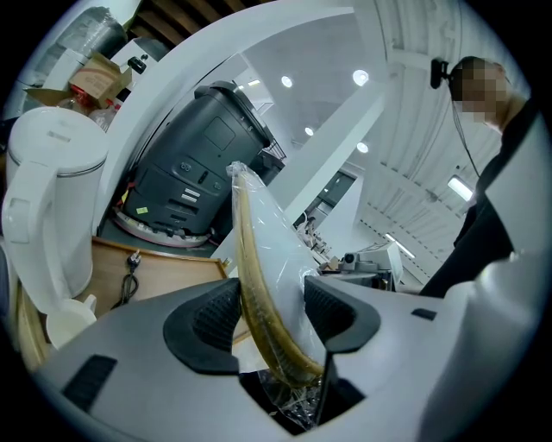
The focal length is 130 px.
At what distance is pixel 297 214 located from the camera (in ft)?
2.935

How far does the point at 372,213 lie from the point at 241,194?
4.966 metres

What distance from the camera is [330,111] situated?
3.387 meters

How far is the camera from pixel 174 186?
0.592 meters

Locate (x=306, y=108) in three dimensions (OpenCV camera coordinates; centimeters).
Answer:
(120.4, -412.0, 397.1)

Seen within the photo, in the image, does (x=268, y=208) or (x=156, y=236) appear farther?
(x=156, y=236)

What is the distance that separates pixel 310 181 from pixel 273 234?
2.384 feet

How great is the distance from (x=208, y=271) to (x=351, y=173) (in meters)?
6.642

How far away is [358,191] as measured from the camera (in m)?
5.365

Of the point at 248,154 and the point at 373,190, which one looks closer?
the point at 248,154

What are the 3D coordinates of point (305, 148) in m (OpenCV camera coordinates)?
(0.222, -0.497, 0.850)

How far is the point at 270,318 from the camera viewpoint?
0.252 ft

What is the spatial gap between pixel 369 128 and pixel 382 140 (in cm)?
117.2

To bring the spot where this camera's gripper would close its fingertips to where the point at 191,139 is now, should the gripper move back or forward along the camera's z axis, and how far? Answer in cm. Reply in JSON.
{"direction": "forward", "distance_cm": 41.7}

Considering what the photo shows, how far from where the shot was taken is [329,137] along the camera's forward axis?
0.782 meters

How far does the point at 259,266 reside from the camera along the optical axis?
0.095m

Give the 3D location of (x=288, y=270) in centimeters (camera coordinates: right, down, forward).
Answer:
(1.2, 4.5, 10.4)

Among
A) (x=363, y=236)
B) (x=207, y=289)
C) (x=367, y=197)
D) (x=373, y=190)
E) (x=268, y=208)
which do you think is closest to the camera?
(x=207, y=289)

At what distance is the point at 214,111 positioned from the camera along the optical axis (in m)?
0.509

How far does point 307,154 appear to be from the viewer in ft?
2.708

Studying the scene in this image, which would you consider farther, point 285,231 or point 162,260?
point 162,260

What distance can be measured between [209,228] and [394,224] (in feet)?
15.569

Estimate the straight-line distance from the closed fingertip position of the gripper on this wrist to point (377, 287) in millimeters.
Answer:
150

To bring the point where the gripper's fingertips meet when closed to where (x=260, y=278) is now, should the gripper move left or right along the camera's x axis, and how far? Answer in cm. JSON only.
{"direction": "left", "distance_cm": 1.9}

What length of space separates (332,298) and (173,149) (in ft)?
2.579

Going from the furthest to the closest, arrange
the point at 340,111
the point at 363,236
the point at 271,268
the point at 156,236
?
the point at 363,236 > the point at 340,111 > the point at 156,236 > the point at 271,268

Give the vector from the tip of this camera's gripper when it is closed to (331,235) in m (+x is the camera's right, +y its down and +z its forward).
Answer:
(2.468, 0.711, 5.243)
